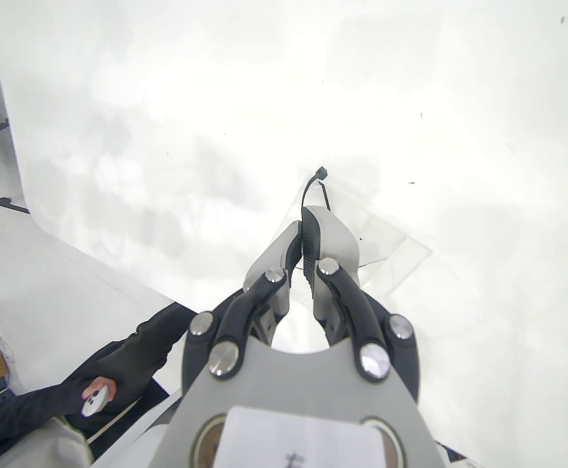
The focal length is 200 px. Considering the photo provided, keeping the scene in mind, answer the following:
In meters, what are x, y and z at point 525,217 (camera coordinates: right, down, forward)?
(0.150, -0.001, 0.132)

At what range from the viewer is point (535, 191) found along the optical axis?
128 millimetres

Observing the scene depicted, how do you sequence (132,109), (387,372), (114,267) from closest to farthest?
(387,372), (132,109), (114,267)

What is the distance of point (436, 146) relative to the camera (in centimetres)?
13.9

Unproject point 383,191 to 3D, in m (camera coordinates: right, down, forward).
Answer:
(0.065, -0.022, 0.156)

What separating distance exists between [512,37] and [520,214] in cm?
10.8

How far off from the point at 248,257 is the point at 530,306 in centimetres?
23.5

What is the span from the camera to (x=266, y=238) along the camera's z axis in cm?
20.0

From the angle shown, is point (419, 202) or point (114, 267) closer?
point (419, 202)

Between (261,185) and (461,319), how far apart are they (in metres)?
0.20

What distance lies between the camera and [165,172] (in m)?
0.22

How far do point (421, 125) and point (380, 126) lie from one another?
0.03 meters

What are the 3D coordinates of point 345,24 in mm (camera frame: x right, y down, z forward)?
(31, -138, 140)

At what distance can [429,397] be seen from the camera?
182mm

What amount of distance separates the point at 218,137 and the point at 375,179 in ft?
0.50

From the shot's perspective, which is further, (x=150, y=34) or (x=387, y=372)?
(x=150, y=34)

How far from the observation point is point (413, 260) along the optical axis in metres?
0.16

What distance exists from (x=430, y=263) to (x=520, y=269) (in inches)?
2.16

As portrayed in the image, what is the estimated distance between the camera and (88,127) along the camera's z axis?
24.7cm

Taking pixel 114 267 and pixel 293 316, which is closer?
pixel 293 316

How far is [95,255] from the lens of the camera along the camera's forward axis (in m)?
0.30

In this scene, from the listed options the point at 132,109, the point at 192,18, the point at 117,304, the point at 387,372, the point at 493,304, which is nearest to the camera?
the point at 387,372

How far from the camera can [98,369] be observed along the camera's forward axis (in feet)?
1.97
